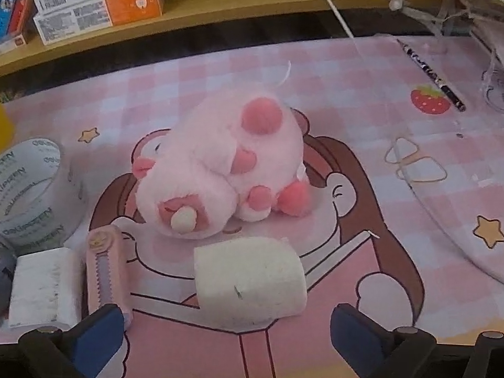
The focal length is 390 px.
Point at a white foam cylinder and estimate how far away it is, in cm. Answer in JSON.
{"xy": [249, 281], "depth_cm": 17.8}
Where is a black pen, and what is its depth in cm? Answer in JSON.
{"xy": [431, 74], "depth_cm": 31.7}
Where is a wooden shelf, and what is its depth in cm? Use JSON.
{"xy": [237, 4], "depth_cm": 37.7}
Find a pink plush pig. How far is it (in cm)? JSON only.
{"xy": [221, 171], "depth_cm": 20.7}
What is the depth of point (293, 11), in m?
0.376
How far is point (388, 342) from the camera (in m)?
0.095
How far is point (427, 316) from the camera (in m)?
0.191
